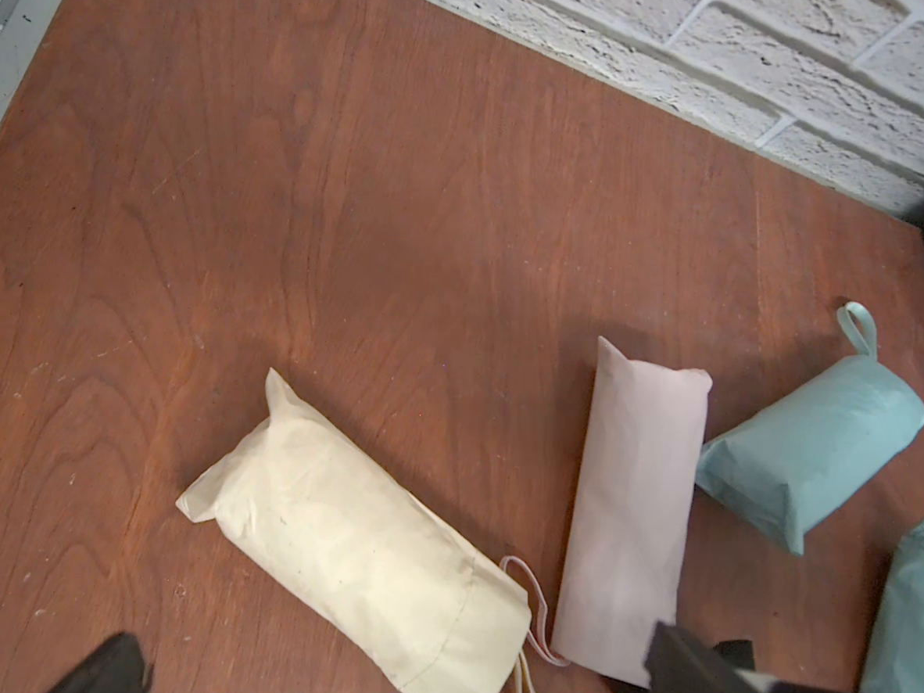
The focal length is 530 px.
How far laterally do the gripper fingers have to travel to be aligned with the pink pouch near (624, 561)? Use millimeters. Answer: Probably 118 mm right.
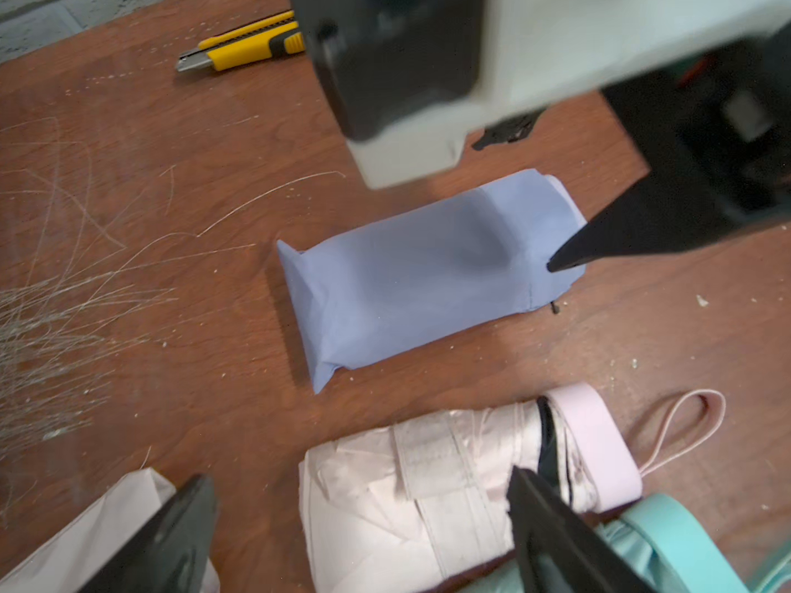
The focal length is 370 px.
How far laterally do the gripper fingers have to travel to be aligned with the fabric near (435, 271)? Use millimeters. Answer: Probably 39 mm right.
